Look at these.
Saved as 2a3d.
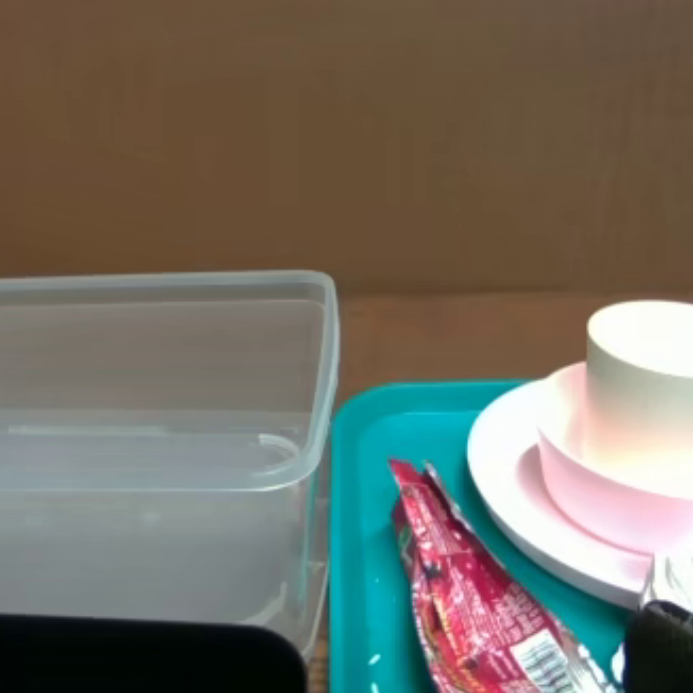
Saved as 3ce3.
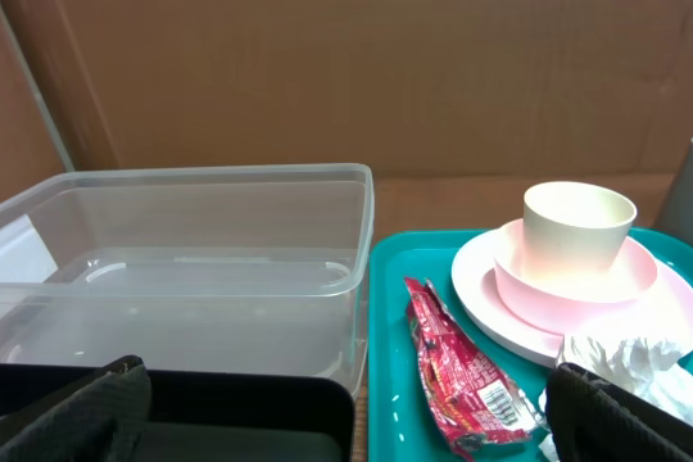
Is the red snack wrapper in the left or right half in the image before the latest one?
Right
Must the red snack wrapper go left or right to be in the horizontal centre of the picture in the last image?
Left
